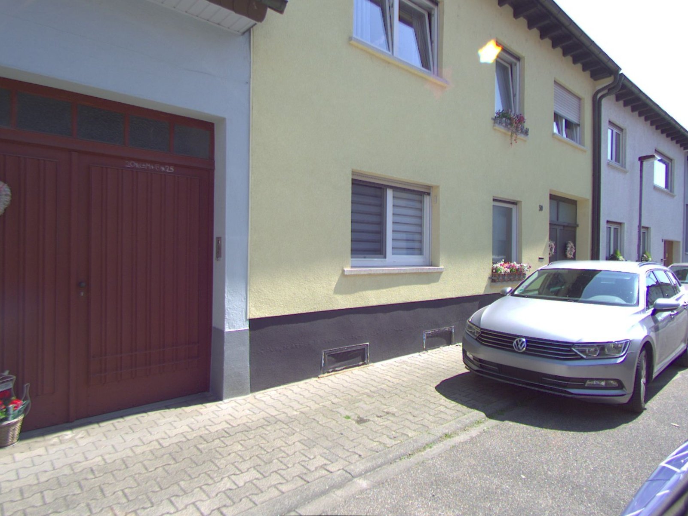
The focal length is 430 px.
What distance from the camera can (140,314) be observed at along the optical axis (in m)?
4.07

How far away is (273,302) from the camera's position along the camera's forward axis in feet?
15.7

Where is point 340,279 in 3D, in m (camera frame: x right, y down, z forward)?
(-0.05, 0.27, 5.47)

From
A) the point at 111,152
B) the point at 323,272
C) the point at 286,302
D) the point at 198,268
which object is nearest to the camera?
the point at 111,152

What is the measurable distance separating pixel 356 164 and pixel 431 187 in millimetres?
1842

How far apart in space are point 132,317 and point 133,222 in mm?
874

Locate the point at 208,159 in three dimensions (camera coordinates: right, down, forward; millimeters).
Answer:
(-1447, -1011, 4491)

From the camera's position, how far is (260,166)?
465cm

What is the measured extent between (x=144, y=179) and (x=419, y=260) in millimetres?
4278

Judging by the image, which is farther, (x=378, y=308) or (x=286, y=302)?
(x=378, y=308)

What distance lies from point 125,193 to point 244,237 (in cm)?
120

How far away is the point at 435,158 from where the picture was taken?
22.3 feet

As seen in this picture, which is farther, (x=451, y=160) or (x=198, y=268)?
(x=451, y=160)

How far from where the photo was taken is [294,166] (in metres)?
4.95

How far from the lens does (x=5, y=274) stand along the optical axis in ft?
11.1

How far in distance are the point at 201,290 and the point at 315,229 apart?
1508 mm

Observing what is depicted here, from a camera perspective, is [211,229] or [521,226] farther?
[521,226]

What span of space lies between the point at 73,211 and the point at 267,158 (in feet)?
6.44

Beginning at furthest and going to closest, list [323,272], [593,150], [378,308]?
1. [593,150]
2. [378,308]
3. [323,272]

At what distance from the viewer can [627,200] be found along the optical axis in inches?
521

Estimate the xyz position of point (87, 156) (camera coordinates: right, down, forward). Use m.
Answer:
(-2.31, -0.88, 3.76)

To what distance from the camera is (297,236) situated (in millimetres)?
5005

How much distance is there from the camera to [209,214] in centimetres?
455
